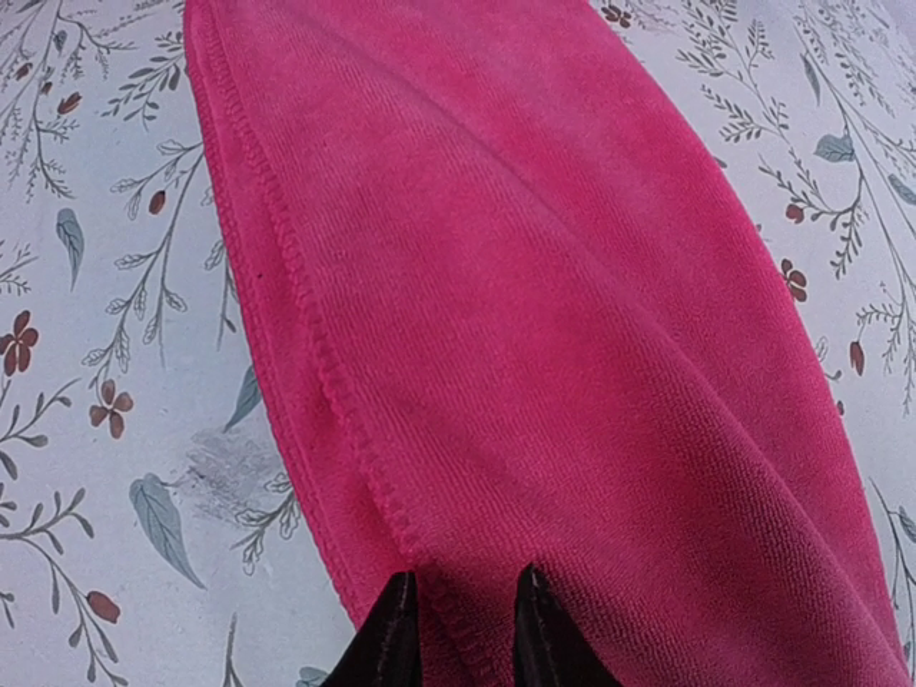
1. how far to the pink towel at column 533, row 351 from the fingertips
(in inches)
Around 2.2 in
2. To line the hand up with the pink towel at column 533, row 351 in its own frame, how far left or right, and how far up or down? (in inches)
0.6 in to the right and 1.4 in up
